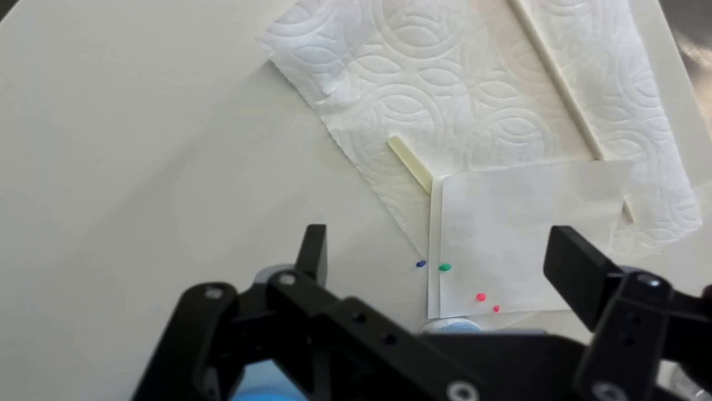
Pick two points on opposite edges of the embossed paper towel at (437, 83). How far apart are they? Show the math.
Actual span ≈ 12.5 cm
Edges: (337, 143), (524, 33)
Span in the image = √((524 − 337)² + (143 − 33)²) = 217 px
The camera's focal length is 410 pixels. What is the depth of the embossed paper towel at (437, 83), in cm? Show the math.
Distance from the camera = focal length × actual span / span in the image = 410 × 12.5 / 217 = 23.6 cm
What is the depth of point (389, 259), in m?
0.29
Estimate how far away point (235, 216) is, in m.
0.27
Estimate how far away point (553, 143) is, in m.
0.26
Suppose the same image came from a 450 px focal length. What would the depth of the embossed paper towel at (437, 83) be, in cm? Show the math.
Distance from the camera = focal length × actual span / span in the image = 450 × 12.5 / 217 = 25.9 cm
